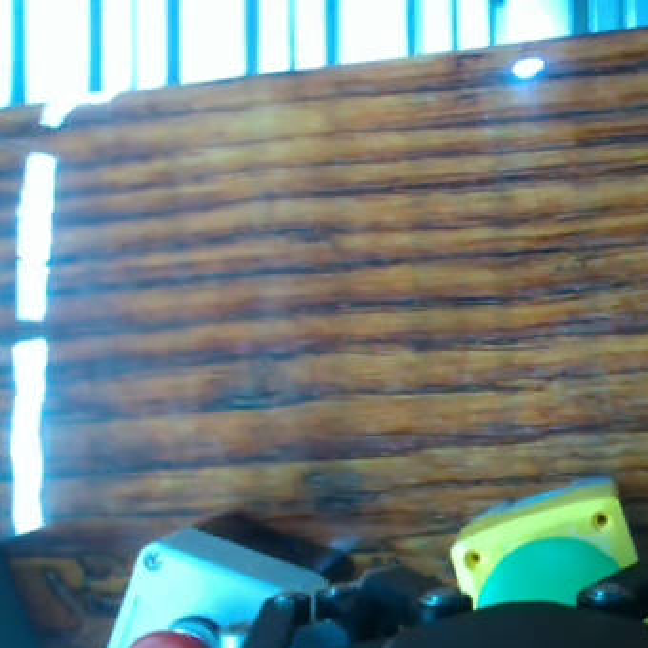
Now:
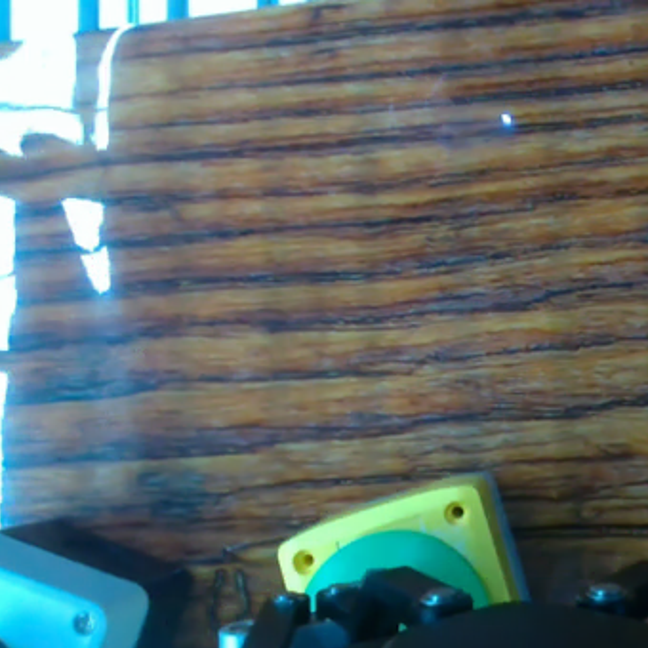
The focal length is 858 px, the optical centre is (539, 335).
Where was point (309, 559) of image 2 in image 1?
[476, 557]
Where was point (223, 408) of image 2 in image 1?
[378, 416]
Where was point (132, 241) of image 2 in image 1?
[296, 268]
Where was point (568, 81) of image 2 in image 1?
out of view
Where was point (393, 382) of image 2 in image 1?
[525, 396]
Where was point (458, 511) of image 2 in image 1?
[602, 519]
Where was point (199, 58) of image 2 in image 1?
[351, 102]
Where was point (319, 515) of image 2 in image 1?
[463, 512]
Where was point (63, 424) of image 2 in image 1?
[237, 429]
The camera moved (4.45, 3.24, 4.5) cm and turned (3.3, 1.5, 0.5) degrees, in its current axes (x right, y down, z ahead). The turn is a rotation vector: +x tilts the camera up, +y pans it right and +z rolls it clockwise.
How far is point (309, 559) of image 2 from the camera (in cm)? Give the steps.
In image 1: (476, 557)
Lens distortion: small
Without the rotation = (476, 557) rotated by (-3.3, -1.5, -0.5) degrees = (454, 612)
Disparity in x = 454 - 309 = 145 px
Pixels from centre = 454 - 539 = -85 px
Depth = (focal length * move right - pixels from centre * move ahead) / disparity = (858 * 4.45 - (-85) * 4.5) / 145 = (3818.1 - (-382.5)) / 145 = 4200.6 / 145 = 29.0 cm
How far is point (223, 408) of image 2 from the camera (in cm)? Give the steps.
In image 1: (378, 416)
Lens distortion: small
Without the rotation = (378, 416) rotated by (-3.3, -1.5, -0.5) degrees = (354, 468)
Disparity in x = 354 - 223 = 131 px
Pixels from centre = 354 - 539 = -185 px
Depth = (focal length * move right - pixels from centre * move ahead) / disparity = (858 * 4.45 - (-185) * 4.5) / 131 = (3818.1 - (-832.5)) / 131 = 4650.6 / 131 = 35.5 cm
